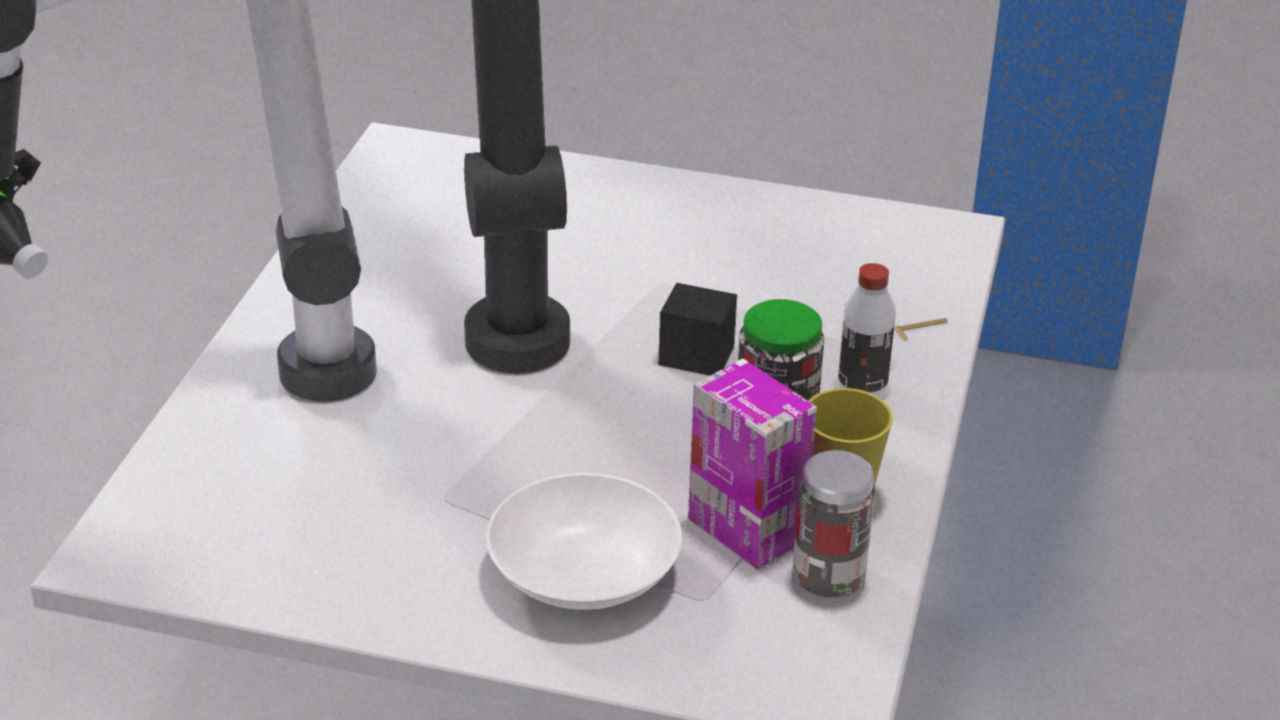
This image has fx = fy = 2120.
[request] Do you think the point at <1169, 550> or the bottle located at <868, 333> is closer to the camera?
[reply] It looks like the bottle located at <868, 333> is nearer.
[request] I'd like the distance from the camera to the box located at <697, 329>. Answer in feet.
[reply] 7.1 feet from the camera.
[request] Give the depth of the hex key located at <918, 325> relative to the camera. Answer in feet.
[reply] The depth is 7.4 feet.
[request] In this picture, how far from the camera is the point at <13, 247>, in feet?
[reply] Maybe 6.4 feet.
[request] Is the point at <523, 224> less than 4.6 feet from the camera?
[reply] no
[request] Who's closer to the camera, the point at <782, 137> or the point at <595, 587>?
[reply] The point at <595, 587> is nearer.
